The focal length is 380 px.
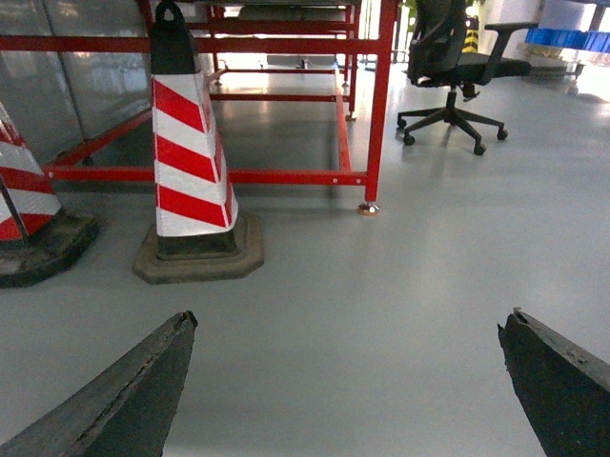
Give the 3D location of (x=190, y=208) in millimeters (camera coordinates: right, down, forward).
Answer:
(-328, -82, 1038)

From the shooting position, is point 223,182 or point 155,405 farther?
point 223,182

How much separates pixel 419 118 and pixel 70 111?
1997mm

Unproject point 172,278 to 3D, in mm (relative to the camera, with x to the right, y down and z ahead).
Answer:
(-376, 110, 1044)

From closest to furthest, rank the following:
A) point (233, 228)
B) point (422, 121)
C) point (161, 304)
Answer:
point (161, 304)
point (233, 228)
point (422, 121)

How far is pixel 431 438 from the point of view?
68.9 centimetres

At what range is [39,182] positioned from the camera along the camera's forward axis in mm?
1107

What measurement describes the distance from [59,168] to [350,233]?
107.0cm

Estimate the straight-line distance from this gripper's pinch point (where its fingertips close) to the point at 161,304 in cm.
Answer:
96.8

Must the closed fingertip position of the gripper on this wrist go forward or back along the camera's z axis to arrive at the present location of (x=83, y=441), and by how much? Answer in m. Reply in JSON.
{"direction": "back", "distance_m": 0.038}

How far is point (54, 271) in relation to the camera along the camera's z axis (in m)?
1.069

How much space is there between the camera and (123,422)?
0.240 ft

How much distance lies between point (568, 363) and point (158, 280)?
3.526 ft

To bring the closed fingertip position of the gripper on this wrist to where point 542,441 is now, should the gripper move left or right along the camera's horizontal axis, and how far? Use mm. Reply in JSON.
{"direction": "right", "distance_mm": 43}

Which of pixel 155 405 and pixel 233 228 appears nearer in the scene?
pixel 155 405

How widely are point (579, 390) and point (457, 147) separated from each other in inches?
86.72

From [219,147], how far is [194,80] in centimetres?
20.0

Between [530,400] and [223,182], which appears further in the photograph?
[223,182]

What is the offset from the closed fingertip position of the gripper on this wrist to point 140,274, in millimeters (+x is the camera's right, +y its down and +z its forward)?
(-480, 78, 955)

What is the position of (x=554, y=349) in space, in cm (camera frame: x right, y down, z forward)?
(5.1, 2.3, 7.9)

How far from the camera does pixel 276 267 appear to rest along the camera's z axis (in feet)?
3.665

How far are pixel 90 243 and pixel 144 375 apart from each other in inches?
52.00

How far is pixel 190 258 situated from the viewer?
1.090 metres

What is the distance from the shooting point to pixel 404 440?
0.686 meters

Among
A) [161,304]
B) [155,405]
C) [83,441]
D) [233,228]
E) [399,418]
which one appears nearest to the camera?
[83,441]

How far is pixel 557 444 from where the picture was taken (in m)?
0.080

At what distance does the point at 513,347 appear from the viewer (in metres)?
0.093
